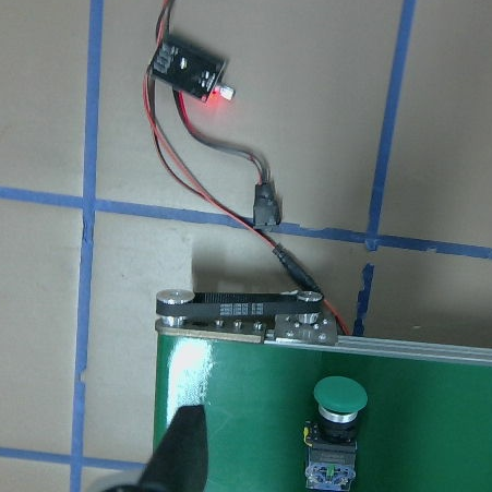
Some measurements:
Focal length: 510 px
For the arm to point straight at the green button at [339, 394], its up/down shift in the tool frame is 9 centimetres down.
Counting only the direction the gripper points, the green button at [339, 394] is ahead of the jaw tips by 21 centimetres.
